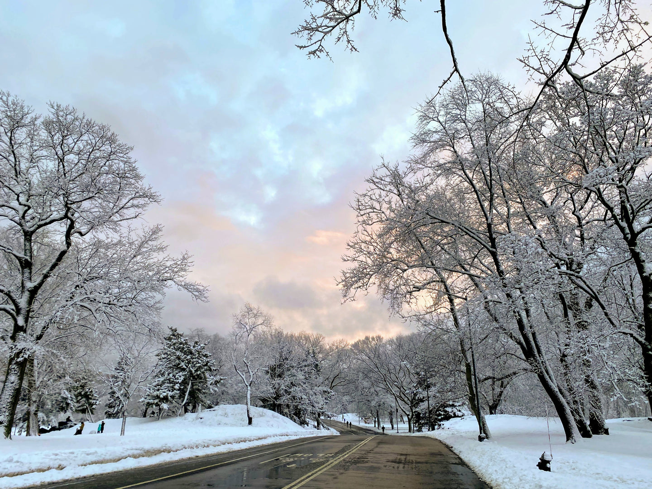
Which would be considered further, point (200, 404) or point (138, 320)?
point (200, 404)

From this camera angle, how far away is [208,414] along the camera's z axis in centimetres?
4228

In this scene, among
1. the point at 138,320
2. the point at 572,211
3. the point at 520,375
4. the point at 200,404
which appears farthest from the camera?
the point at 200,404

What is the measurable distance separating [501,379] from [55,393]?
3891 cm

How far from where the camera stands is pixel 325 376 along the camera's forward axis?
6600cm

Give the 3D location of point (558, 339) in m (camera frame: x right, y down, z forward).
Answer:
(8.55, 3.50, 13.38)

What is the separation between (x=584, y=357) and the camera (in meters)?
10.1

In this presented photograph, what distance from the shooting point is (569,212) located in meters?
15.2

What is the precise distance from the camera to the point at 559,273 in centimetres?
996

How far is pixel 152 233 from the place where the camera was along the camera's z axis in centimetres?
1617

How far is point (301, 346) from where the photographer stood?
62.7 m

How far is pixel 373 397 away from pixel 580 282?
6092 cm

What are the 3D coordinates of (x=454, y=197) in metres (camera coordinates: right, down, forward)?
(6.01, -2.19, 17.05)

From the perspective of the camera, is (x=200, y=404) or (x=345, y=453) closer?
(x=345, y=453)

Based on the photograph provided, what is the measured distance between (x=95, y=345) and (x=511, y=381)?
89.8 feet

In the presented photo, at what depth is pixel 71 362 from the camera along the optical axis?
17438mm

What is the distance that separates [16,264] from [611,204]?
76.2 ft

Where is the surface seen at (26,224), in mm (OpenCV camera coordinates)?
(-11338, -746, 13789)

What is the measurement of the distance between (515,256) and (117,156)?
15.0 metres

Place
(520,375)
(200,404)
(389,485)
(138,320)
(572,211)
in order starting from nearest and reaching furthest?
(389,485) < (572,211) < (138,320) < (520,375) < (200,404)

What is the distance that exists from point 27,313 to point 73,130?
23.4ft

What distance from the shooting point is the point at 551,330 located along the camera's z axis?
1514 centimetres

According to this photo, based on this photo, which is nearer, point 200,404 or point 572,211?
point 572,211
